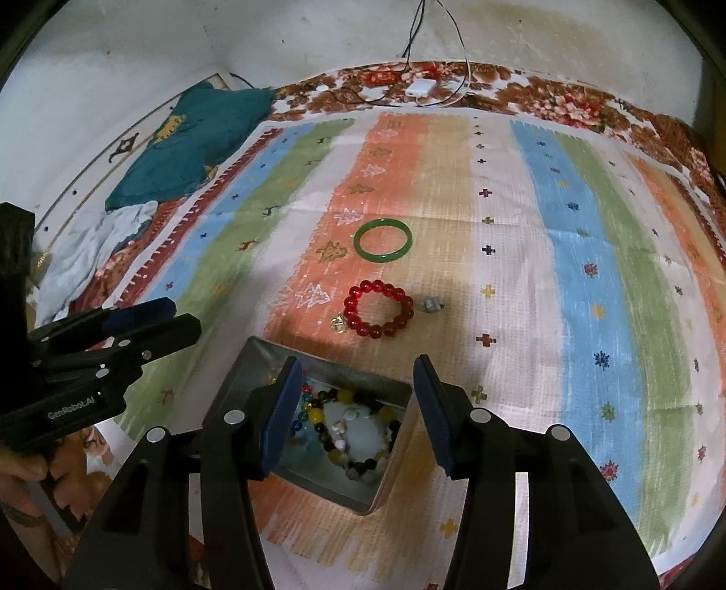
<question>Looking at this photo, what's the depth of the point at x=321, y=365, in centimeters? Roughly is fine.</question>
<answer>20 cm</answer>
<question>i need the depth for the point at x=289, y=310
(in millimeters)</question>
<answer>308 mm</answer>
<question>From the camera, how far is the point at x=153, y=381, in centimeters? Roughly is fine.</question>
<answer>28 cm</answer>
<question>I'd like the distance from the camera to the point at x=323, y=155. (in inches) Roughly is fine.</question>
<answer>20 in</answer>
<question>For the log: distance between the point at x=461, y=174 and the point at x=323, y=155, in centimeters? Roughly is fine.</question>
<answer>28 cm</answer>
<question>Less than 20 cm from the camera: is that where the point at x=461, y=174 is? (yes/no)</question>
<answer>no</answer>
